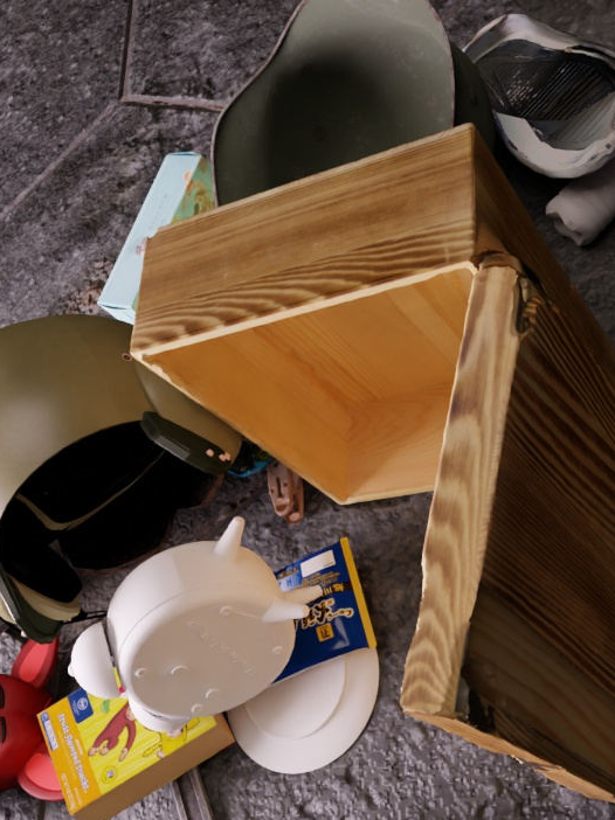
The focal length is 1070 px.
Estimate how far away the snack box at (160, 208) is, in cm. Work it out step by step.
Edge pixels: (202, 155), (120, 321)
Actual size ≈ 17.9 cm
Size in the image = √((202 - 120)² + (321 - 155)²) = 185 px
Depth = focal length × actual size / size in the image = 1070 × 17.9 / 185 = 103.5 cm
